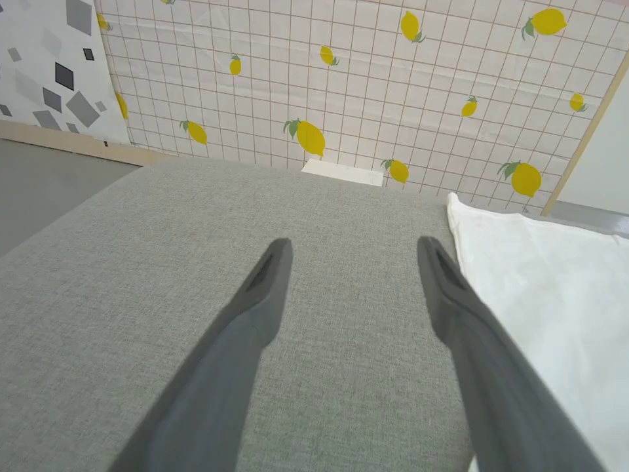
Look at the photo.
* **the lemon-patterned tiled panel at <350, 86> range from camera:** 31.0 in
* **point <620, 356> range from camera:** 8.2 in
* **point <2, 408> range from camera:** 7.0 in
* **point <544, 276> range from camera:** 10.6 in
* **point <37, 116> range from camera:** 42.2 in
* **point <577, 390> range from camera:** 7.4 in
